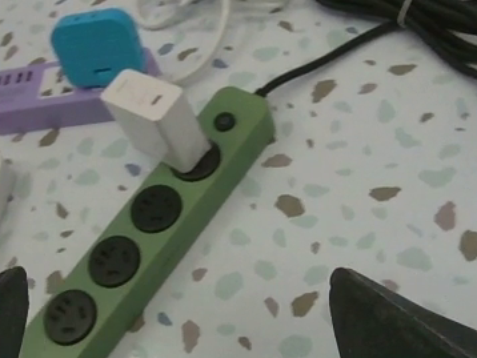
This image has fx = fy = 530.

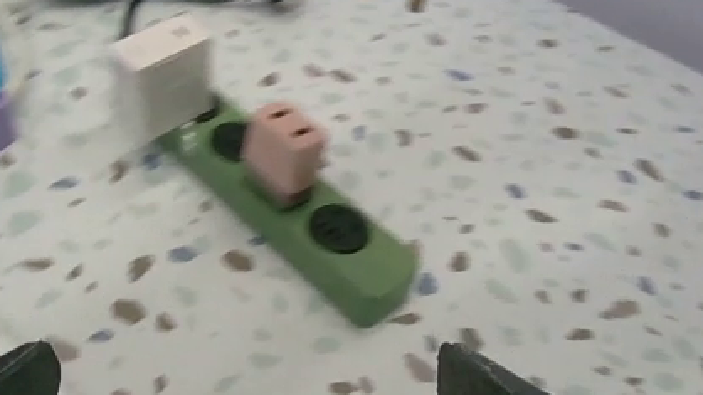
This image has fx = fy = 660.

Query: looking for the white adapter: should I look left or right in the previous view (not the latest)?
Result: Left.
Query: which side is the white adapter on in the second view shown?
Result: Left.
